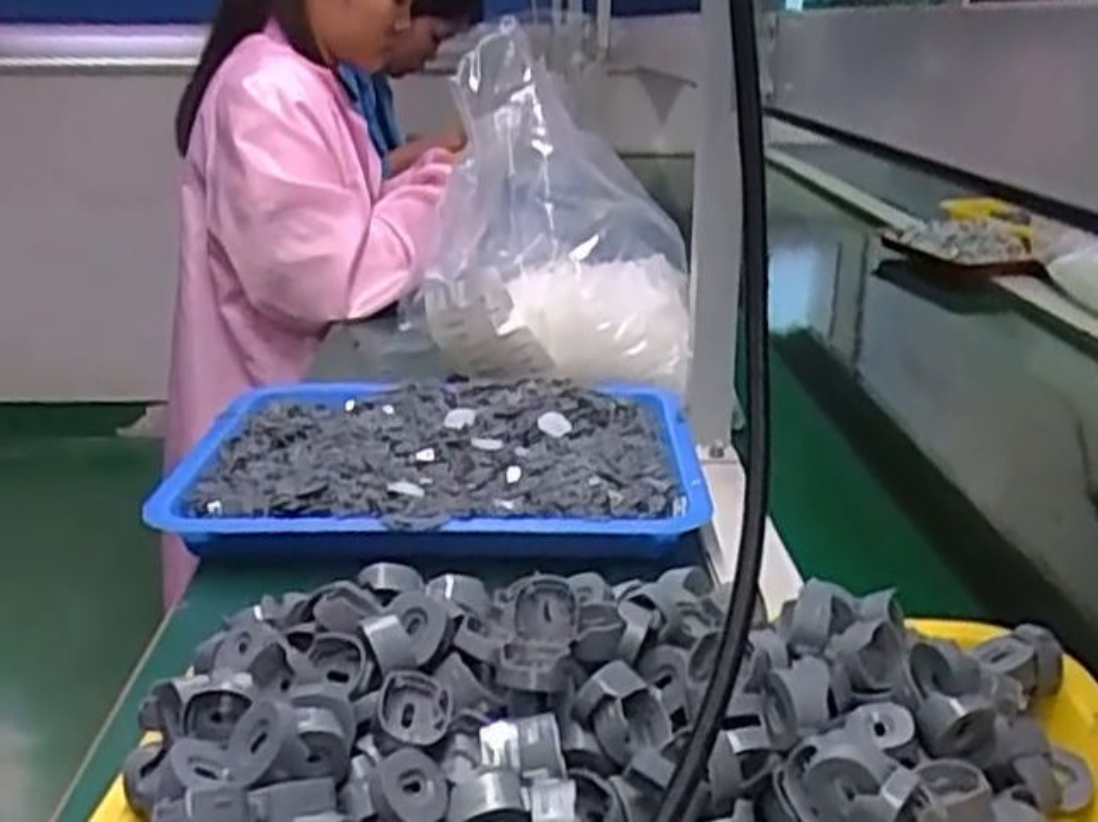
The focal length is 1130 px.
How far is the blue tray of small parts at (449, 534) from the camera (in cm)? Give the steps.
Endpoints: (143, 502), (711, 502)
Actual size ~ 36.9 cm
Size in the image = 711 - 143 = 568 px
Distance = focal length * actual size / size in the image = 1130 * 36.9 / 568 = 73.4 cm
